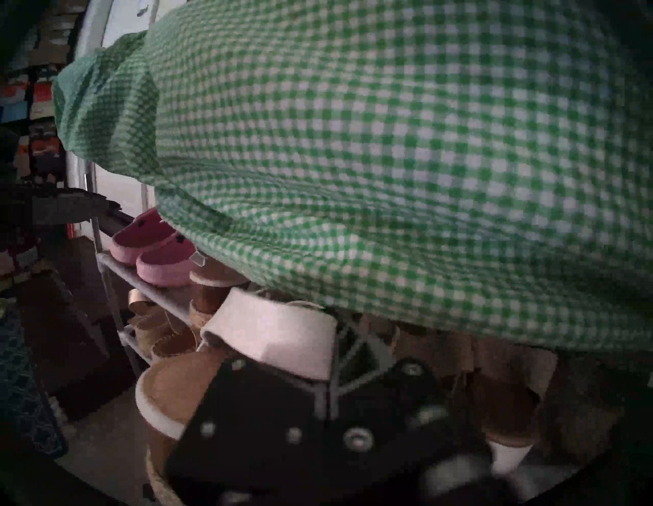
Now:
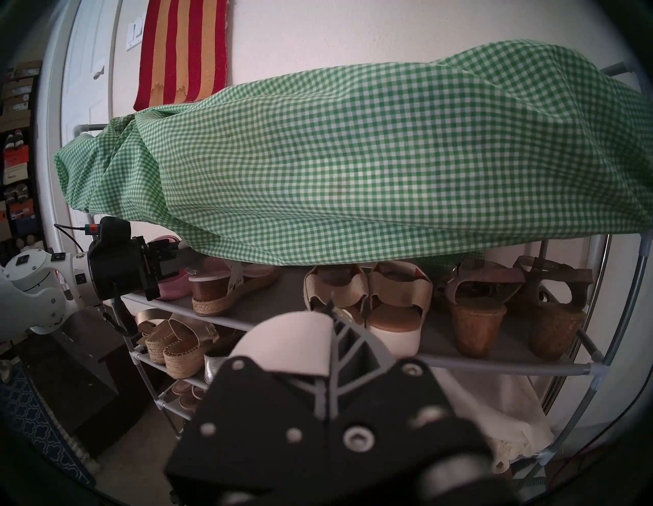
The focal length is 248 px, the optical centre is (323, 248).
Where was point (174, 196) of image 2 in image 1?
[166, 141]
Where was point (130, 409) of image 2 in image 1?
[120, 377]
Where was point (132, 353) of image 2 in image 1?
[120, 333]
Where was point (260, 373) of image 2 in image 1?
on the gripper
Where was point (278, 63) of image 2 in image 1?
hidden
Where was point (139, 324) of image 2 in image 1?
[131, 302]
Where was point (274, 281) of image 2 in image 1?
hidden
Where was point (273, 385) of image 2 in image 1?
on the gripper
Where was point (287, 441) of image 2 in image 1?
on the gripper
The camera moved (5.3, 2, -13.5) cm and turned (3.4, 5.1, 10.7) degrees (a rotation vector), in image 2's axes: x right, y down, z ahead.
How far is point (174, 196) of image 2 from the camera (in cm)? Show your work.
In image 1: (166, 141)
Lens distortion: too large to triangulate
Estimated depth ~ 26.3 cm
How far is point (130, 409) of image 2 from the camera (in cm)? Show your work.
In image 1: (120, 377)
Lens distortion: too large to triangulate
Estimated depth ~ 84.1 cm
